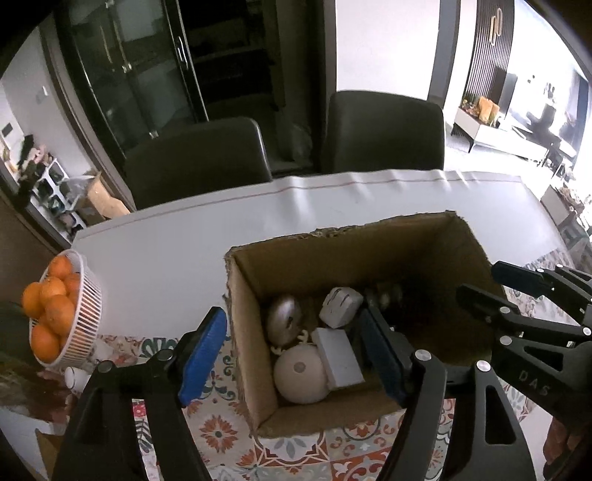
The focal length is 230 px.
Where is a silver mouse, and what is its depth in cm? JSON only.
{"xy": [283, 320], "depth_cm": 24.9}
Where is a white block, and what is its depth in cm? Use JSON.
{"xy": [339, 357], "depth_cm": 22.8}
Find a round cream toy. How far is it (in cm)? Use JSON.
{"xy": [302, 374], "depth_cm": 21.9}
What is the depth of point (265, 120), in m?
2.003
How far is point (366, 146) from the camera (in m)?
0.575
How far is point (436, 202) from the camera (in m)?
0.401
